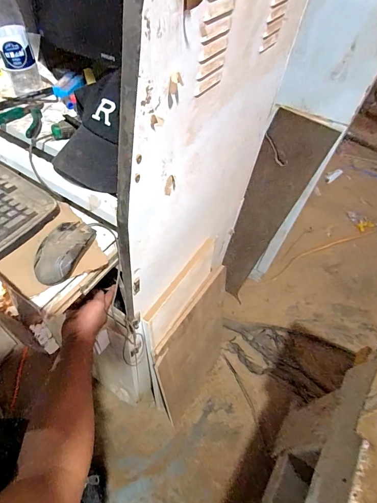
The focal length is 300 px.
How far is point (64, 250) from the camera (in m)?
0.419
